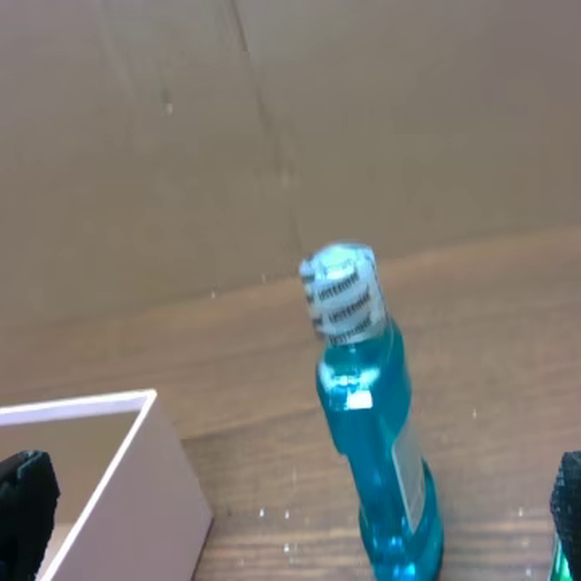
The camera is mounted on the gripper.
Check whether the bottle at (363, 389) lies right of the TCP. Reply YES or NO. YES.
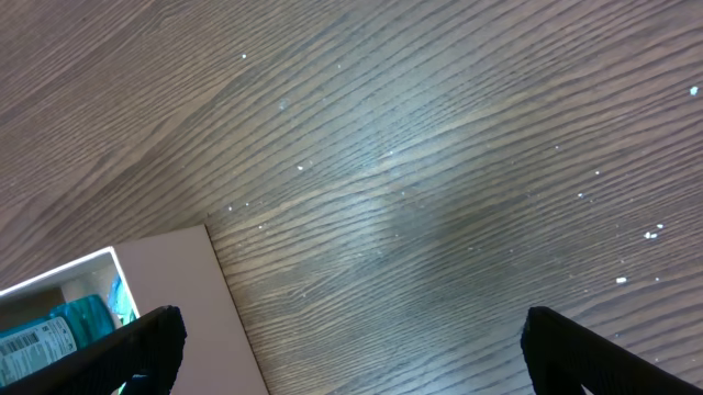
Check whether the bottle at (42, 340) lies right of the TCP. Reply YES or NO. NO.
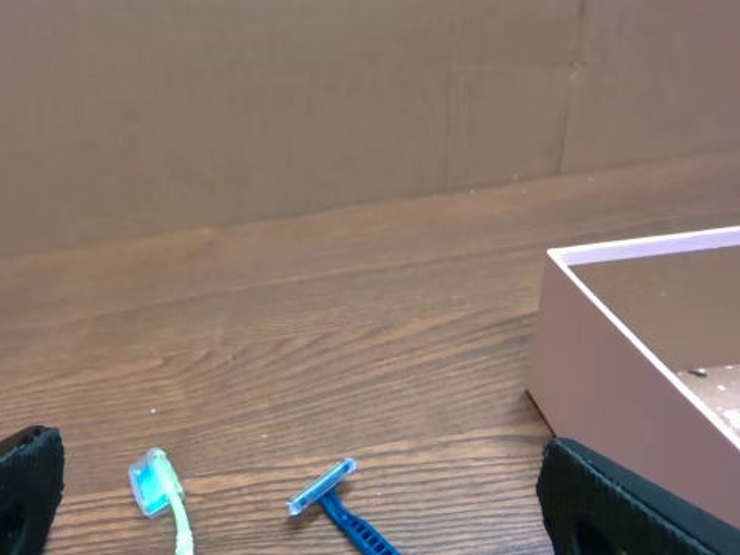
Check whether the blue razor at (361, 532) lies right of the TCP. Reply YES or NO. YES.
